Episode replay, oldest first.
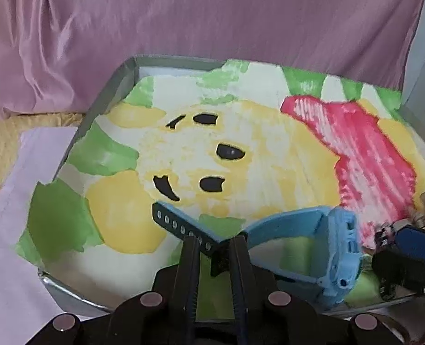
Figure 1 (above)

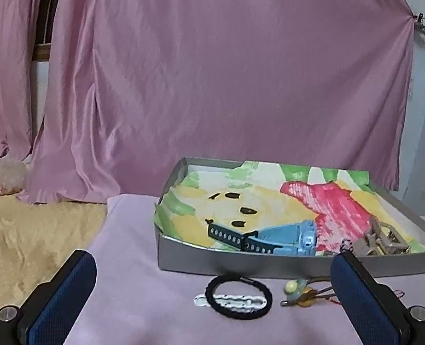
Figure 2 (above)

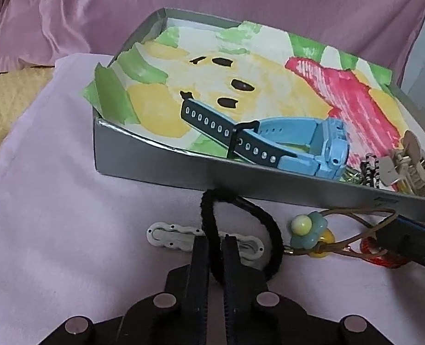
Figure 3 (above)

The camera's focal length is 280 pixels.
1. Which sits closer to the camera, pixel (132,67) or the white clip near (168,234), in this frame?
white clip near (168,234)
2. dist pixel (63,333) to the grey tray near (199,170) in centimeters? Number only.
10.1
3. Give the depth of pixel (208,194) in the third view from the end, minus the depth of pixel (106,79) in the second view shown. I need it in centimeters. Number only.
-72.8
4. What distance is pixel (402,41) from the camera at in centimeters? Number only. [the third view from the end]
87.8
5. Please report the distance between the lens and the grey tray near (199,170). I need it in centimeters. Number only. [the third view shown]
14.5
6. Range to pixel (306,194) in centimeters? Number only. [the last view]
15.8
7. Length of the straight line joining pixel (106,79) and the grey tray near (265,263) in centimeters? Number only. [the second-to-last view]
90.0
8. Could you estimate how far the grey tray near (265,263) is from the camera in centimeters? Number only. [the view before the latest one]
23.5
